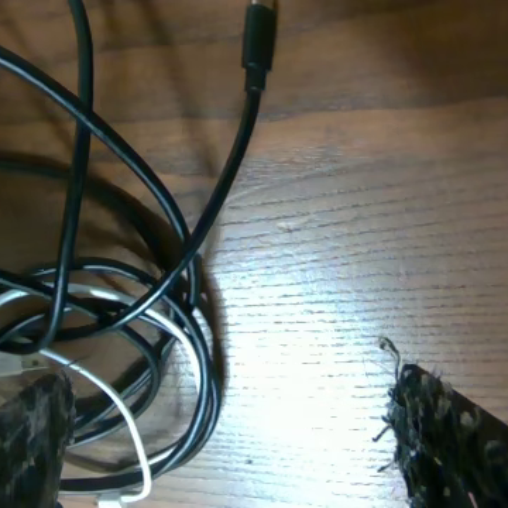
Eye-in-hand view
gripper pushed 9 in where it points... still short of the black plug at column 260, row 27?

No.

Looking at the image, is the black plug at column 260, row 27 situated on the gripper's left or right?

Right.

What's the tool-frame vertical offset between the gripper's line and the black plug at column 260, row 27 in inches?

Up 3.0 in.

